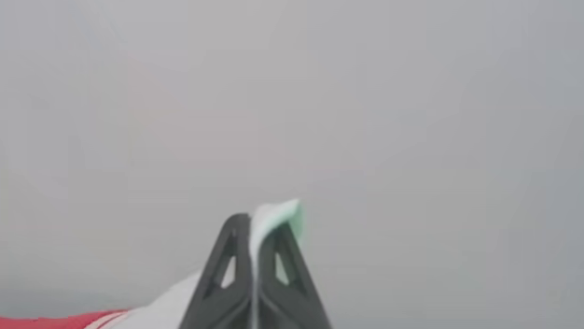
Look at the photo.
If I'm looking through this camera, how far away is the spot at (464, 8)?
Seen from the camera, the spot at (464, 8) lies at a depth of 41.4 cm.
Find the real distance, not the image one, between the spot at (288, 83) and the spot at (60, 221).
The estimated distance from the spot at (60, 221) to the spot at (288, 83) is 38.7 cm.
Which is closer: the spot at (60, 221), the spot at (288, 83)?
Between the spot at (60, 221) and the spot at (288, 83), the one more in the foreground is the spot at (288, 83).
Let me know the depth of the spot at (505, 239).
The spot at (505, 239) has a depth from the camera of 53.8 cm.
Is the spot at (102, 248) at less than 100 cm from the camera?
yes
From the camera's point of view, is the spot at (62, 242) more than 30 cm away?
yes
